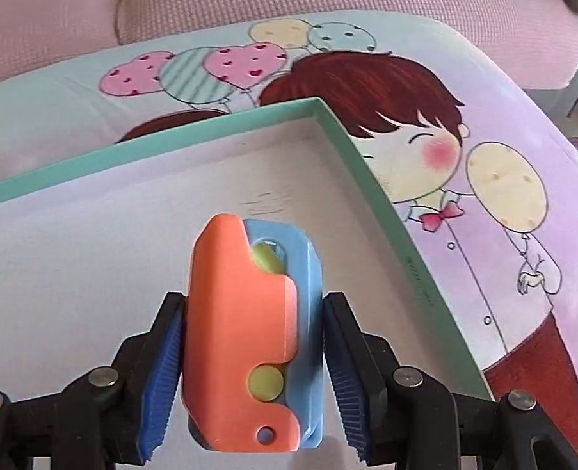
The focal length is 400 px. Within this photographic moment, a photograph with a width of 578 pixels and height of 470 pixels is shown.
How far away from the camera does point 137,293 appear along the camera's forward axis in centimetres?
17.9

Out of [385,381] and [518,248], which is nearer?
[385,381]

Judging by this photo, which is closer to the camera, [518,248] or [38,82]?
[518,248]

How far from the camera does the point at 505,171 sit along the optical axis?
0.222 m

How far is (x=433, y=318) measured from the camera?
0.162 metres

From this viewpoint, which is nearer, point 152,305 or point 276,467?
point 276,467

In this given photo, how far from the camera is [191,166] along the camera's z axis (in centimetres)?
21.6

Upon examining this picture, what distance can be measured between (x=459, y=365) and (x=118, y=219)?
0.183 m

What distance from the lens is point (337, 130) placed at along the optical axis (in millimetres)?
205

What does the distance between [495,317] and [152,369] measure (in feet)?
0.538

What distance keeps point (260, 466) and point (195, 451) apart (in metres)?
0.028

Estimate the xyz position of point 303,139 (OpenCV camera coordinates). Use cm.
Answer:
(0.9, -5.5, 22.6)

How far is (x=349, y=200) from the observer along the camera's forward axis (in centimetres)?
20.9

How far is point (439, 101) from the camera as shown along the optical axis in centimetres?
25.5

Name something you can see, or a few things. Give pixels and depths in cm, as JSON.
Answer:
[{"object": "orange-and-blue plastic toy", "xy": [249, 324], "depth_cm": 10.4}]

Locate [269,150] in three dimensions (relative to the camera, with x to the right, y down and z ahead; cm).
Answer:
(-1.1, -4.9, 22.5)

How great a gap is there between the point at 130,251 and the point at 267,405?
0.405 feet

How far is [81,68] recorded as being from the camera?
10.86 inches
